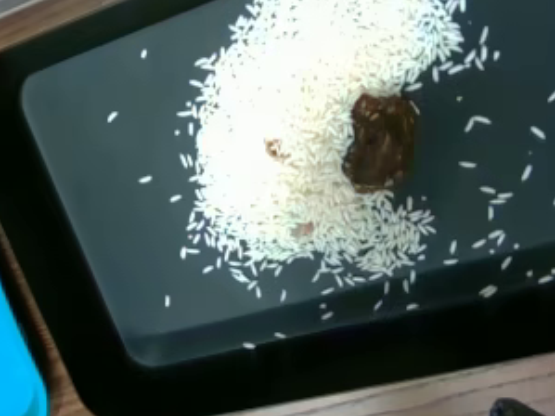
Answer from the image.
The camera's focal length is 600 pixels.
Prompt: Judge whether the spot at (242, 101) lies more than 10 cm away from the camera. Yes or no?
Response: yes

Prompt: Quick sanity check: the spot at (500, 147) more than 50 cm out from the camera? Yes or no?
Response: no

Prompt: how far away is the spot at (327, 207) from the camera in this shot
Answer in a sentence.
Response: The camera is separated from the spot at (327, 207) by 28.0 cm.

Prompt: Give an estimate of the distance between the spot at (242, 101) and the spot at (500, 147). Answer in a sentence.
Response: The distance separating the spot at (242, 101) and the spot at (500, 147) is roughly 11.3 cm.

Prompt: How far is the spot at (47, 394) away from the spot at (327, 207)? Answer in a sentence.
Response: The distance of the spot at (47, 394) from the spot at (327, 207) is about 18.8 cm.

Prompt: Tell me whether the spot at (47, 394) is closer to the camera than the spot at (28, 266). Yes or no?
Response: no

Prompt: From the spot at (206, 240), how far is the spot at (90, 145)? Answer in a sentence.
Response: From the spot at (206, 240) to the spot at (90, 145) it is 7.4 cm.

Prompt: depth from camera for the spot at (206, 240)
Answer in a sentence.
Response: Measured from the camera, the spot at (206, 240) is 29.5 cm away.

